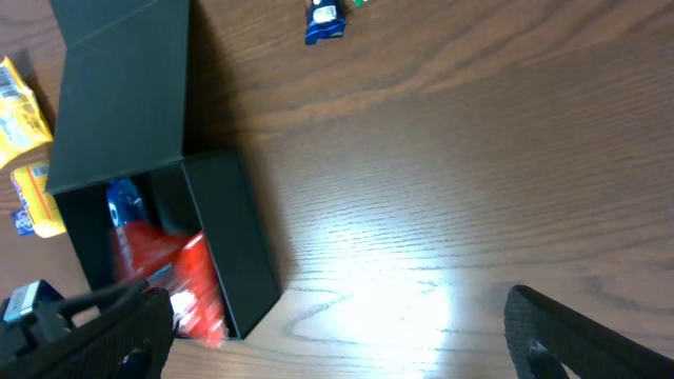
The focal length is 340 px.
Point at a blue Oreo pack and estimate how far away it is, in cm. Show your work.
Pixel: (326, 20)
Edges: (308, 22), (345, 22)
Size in the image = 345 - 308 = 37 px
Physical size ≈ 3.2 cm
Distance = focal length · physical size / size in the image = 340 · 3.2 / 37 = 29.4 cm
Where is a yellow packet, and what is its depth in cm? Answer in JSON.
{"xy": [24, 131], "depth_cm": 43.9}
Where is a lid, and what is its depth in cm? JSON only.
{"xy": [118, 137], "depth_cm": 33.4}
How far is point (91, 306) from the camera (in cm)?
28.8
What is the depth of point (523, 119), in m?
0.269
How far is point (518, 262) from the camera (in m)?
0.297
